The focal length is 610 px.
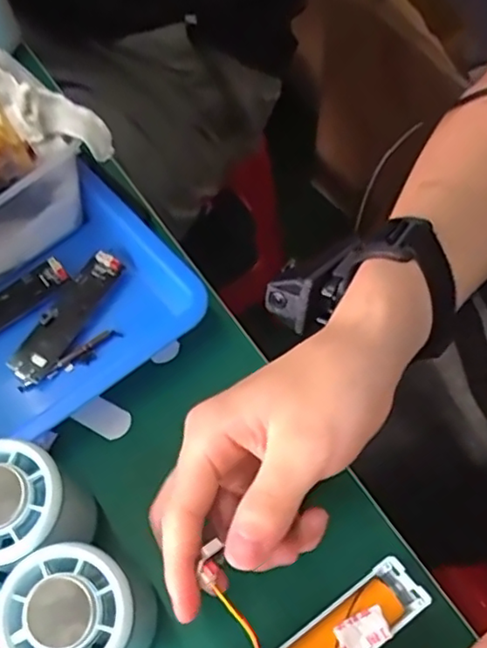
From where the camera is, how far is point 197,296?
1.142ft

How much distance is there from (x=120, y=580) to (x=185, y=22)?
23.62 inches

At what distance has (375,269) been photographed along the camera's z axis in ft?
1.02

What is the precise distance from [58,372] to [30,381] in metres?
0.02

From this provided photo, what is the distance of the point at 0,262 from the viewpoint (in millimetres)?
370

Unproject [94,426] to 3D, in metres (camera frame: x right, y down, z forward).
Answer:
(-0.083, 0.059, 0.325)

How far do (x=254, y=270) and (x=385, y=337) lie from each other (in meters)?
0.84

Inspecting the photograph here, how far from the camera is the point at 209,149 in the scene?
2.401 feet

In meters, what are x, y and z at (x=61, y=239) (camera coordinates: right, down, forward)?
(-0.116, -0.048, 0.396)

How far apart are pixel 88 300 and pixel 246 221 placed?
28.04 inches

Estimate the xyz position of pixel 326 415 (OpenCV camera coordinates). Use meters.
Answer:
(0.032, 0.039, 0.240)

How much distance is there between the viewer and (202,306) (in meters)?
0.34

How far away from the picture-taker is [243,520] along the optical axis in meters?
0.23

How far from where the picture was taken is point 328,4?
1112mm

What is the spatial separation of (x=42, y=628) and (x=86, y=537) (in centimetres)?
7.1

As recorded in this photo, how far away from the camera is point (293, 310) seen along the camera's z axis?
345mm

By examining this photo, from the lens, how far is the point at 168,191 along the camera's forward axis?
0.72m

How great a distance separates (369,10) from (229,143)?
0.51m
